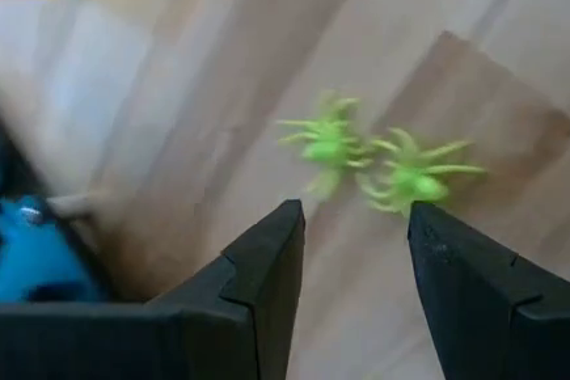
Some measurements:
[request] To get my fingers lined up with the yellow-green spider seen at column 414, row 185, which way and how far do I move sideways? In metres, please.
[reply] 0.017 metres to the right
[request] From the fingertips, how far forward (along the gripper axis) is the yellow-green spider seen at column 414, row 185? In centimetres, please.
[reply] 1.6 centimetres
